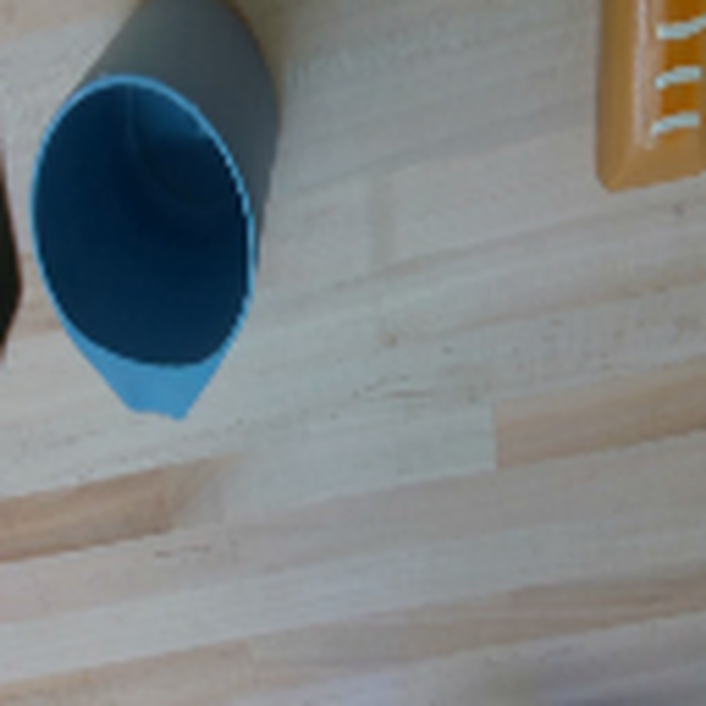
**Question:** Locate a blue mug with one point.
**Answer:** <146, 234>

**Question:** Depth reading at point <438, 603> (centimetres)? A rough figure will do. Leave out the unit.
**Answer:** 42

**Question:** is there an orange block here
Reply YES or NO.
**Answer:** YES.

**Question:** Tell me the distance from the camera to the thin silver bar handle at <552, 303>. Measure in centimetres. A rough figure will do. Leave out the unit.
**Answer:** Not visible.

